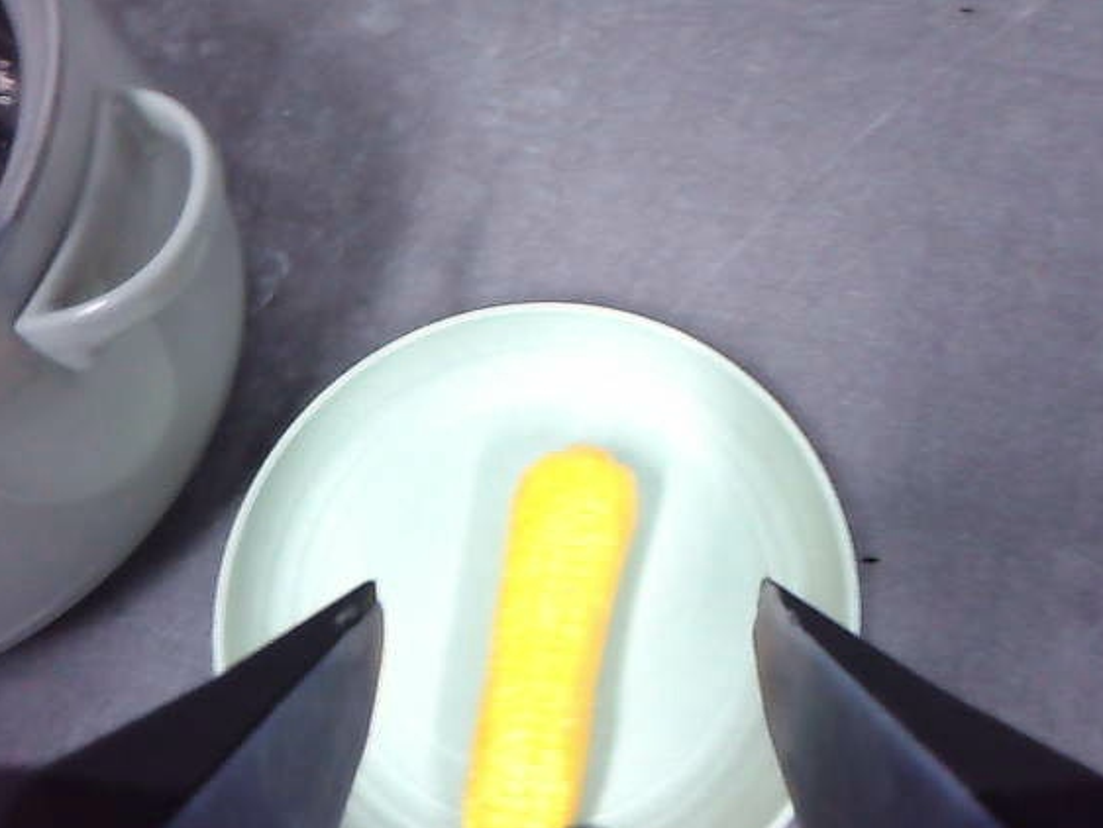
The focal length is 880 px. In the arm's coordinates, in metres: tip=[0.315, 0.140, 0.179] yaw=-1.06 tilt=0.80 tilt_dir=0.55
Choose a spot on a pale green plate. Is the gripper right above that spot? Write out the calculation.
Pale green plate: pixel (387, 485)
Where the gripper would land: (582, 717)
Gap right in the picture ≈ -0.069 m
Gap up in the picture ≈ 0.081 m
Picture right, in the arm's axes = (cos(yaw), sin(yaw)) = (cos(-1.06), sin(-1.06)) = (0.489, -0.872)
Picture up, in the arm's axes = (-sin(yaw), cos(yaw)) = (0.872, 0.489)
Move = gap right × picture right + gap up × picture up = -0.069 × (0.489, -0.872) + 0.081 × (0.872, 0.489) = (0.037, 0.100) m
New position = tip + move = (0.315, 0.140) + (0.037, 0.100) = (0.352, 0.240) m
Distance to move = √(0.037² + 0.100²) = 0.107 m
Lined up (within 0.02 m)? 0.107 ≥ 0.02, so no
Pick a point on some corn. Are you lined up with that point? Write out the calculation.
Corn: pixel (576, 503)
Where the gripper would land: (582, 717)
Gap right in the picture ≈ -0.002 m
Gap up in the picture ≈ 0.062 m
Picture right, in the arm's axes = (cos(yaw), sin(yaw)) = (cos(-1.06), sin(-1.06)) = (0.489, -0.872)
Picture up, in the arm's axes = (-sin(yaw), cos(yaw)) = (0.872, 0.489)
Move = gap right × picture right + gap up × picture up = -0.002 × (0.489, -0.872) + 0.062 × (0.872, 0.489) = (0.053, 0.032) m
New position = tip + move = (0.315, 0.140) + (0.053, 0.032) = (0.368, 0.172) m
Distance to move = √(0.053² + 0.032²) = 0.062 m
Lined up (within 0.02 m)? 0.062 ≥ 0.02, so no
